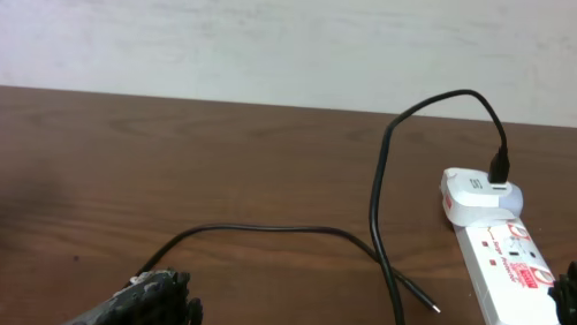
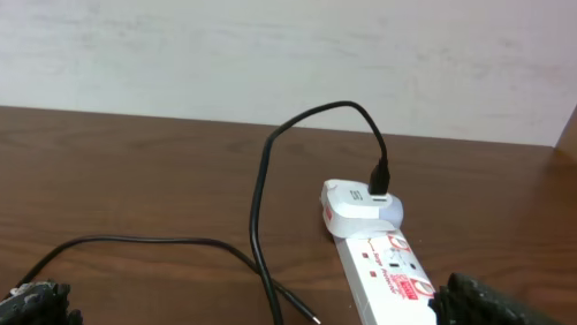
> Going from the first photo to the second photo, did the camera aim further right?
Yes
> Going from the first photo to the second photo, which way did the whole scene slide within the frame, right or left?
Left
